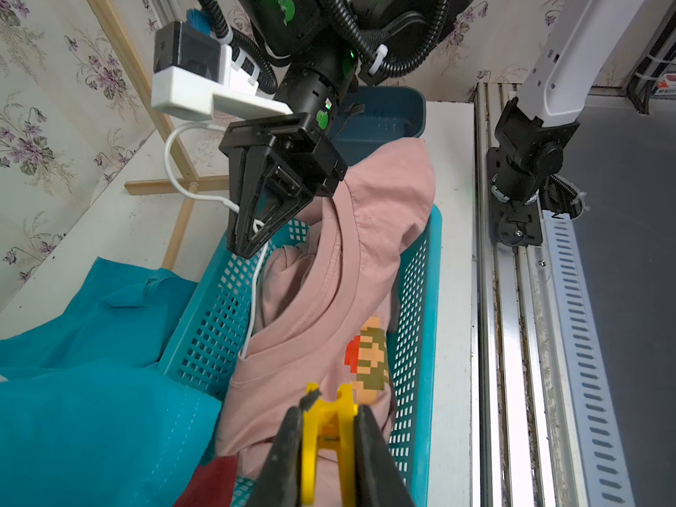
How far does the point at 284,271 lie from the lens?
0.374 m

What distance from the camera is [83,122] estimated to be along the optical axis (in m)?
0.592

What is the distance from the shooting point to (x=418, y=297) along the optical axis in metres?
0.353

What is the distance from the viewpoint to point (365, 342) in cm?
35.1

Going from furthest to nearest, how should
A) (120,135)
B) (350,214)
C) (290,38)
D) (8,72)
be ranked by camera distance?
(120,135) → (8,72) → (350,214) → (290,38)

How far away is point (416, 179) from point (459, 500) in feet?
1.049

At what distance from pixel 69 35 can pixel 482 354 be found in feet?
2.799

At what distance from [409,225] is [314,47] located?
20.2 cm

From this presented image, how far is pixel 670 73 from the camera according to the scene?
2.084 feet

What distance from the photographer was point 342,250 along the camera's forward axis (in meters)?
0.347

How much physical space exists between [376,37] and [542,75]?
23.4 cm

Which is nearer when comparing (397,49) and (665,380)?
(397,49)

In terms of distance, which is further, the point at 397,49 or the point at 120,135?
the point at 120,135

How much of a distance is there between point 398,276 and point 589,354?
0.242 meters

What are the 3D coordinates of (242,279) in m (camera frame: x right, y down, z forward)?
(-0.128, 0.032, 0.409)

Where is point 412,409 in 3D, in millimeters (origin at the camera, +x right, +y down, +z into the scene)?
(67, 132, 288)

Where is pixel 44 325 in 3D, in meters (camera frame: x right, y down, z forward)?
(-0.426, 0.097, 0.441)

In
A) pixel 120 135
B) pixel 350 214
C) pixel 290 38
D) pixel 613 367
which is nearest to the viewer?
pixel 290 38

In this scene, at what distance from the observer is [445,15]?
0.243 metres

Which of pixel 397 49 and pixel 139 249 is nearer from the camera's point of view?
pixel 397 49

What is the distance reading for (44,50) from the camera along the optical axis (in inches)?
20.23

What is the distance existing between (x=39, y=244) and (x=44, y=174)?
117 mm

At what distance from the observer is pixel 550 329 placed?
407mm
